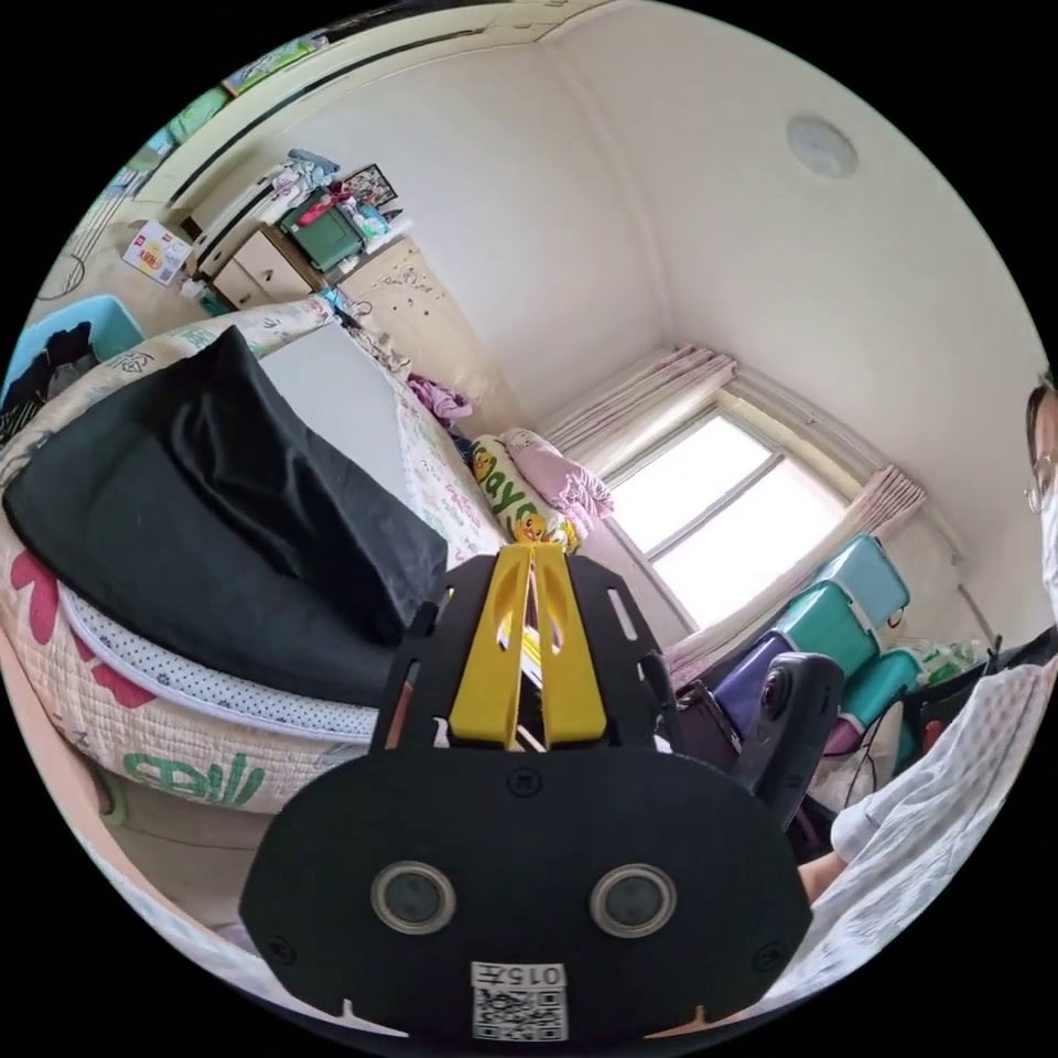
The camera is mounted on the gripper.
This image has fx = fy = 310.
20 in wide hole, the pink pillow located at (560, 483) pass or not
yes

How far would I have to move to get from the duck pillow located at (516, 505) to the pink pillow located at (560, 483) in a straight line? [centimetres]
Best guess: 25.1 cm.

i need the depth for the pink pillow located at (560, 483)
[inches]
The camera is 58.9 in from the pink pillow located at (560, 483).

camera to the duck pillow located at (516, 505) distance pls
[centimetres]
I'd estimate 156.2 cm.

